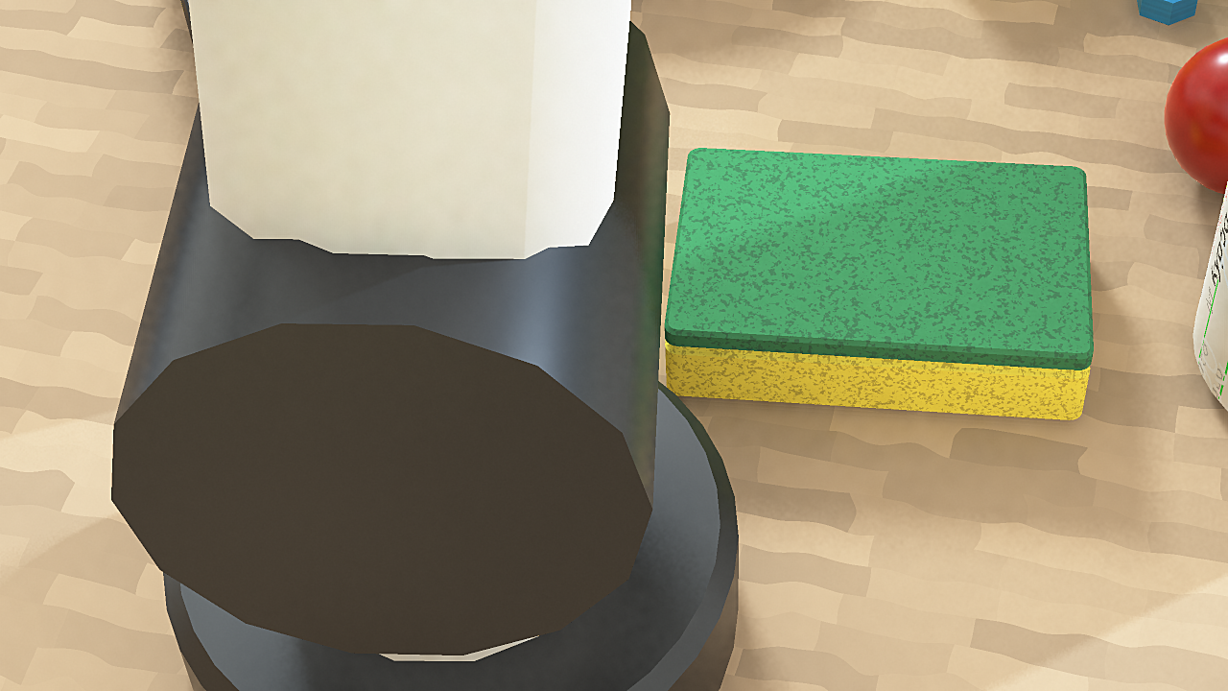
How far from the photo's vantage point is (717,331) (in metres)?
0.519

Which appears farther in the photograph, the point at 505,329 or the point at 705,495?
the point at 705,495

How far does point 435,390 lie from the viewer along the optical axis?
35.8 cm

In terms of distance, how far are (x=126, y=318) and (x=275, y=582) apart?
18.4cm

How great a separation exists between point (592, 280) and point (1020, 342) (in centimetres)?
16.9

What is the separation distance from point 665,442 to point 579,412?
0.125m

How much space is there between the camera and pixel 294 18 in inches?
12.76

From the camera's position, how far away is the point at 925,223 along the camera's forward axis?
54.1 centimetres

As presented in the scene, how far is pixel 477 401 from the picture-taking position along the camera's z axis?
36.0 centimetres

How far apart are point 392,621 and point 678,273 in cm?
15.4

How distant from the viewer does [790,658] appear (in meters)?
0.486

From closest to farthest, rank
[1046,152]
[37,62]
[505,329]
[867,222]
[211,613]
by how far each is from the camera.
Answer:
[505,329], [211,613], [867,222], [1046,152], [37,62]

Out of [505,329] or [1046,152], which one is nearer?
[505,329]

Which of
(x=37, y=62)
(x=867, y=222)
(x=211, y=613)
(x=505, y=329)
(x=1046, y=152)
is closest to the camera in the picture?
(x=505, y=329)

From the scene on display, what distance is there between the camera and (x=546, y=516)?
0.383m

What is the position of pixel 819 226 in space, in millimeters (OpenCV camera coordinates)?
(52, -30, 542)

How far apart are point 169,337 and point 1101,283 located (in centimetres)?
28.2

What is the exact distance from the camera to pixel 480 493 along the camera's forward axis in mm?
379

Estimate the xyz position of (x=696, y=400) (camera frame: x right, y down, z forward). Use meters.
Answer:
(0.021, 0.014, 0.538)

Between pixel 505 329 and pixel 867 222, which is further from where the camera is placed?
pixel 867 222

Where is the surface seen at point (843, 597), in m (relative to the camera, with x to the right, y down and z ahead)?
(0.053, 0.058, 0.496)

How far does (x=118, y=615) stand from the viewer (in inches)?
19.74
